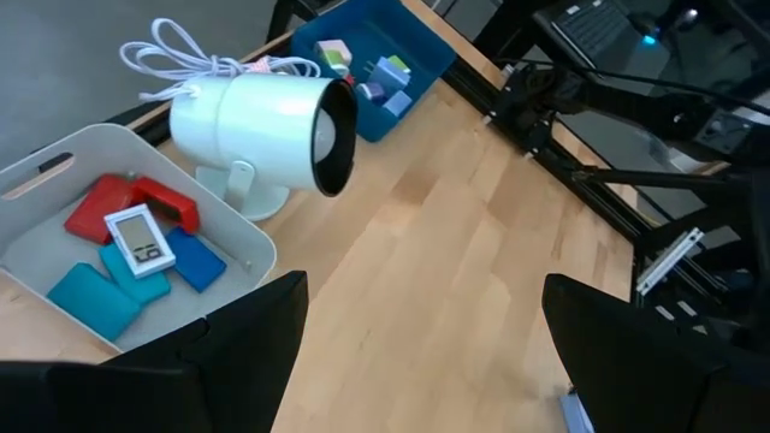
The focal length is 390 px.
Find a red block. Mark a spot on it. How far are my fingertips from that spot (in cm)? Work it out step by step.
Where the fingertips would meet: pixel (424, 288), depth ≈ 11.0 cm
Red block: pixel (111, 194), depth ≈ 36.4 cm
Forward = object depth − fingertip depth = 36.4 − 11.0 = 25.4 cm
Right of the fingertips ≈ -27.1 cm
Down from the fingertips ≈ -4.4 cm
Total distance = √(forward² + right² + down²) = √(25.4² + (-27.1)² + (-4.4)²) = 37.4 cm
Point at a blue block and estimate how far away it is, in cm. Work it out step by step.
Location: (84, 294)
Edges: (64, 277), (127, 327)
Apparent size = √((127 − 64)² + (327 − 277)²) = 80 px
Actual size ≈ 6.5 cm
Distance from the camera = focal length × actual size / apparent size = 390 × 6.5 / 80 = 31.7 cm
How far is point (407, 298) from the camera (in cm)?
49.3
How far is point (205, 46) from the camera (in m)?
1.592
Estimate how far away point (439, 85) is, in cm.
73.1
